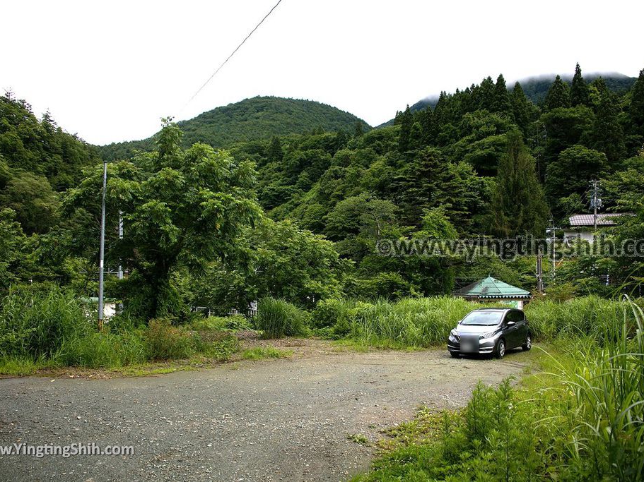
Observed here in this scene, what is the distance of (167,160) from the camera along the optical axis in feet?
45.6

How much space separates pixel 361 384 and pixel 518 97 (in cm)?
6070

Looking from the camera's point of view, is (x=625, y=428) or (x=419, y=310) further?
(x=419, y=310)

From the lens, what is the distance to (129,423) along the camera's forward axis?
5.57 m

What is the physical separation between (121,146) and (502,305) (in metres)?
20.4

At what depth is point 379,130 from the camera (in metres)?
60.8

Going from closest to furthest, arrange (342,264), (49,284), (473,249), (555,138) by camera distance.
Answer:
(49,284), (342,264), (473,249), (555,138)

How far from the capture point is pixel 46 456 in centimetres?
441

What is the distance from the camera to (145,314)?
44.7 feet

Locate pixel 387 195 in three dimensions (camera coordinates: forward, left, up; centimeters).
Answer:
(3819, -547, 378)

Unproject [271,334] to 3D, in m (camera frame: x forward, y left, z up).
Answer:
(16.77, 1.85, -3.46)

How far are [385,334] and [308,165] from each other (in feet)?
143

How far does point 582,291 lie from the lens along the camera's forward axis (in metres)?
20.1

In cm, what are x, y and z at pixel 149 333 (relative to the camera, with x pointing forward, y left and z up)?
(1121, 426, -229)

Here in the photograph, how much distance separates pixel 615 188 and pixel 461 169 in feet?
77.5

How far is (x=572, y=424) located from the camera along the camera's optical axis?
137 inches

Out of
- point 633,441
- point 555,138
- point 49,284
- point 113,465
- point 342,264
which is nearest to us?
point 633,441

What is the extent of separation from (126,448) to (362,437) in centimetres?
250

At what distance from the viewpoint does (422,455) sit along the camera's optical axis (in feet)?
13.0

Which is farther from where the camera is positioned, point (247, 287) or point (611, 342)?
point (247, 287)

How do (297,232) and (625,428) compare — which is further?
(297,232)

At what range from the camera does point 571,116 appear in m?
51.1

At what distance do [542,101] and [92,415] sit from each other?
7662 centimetres
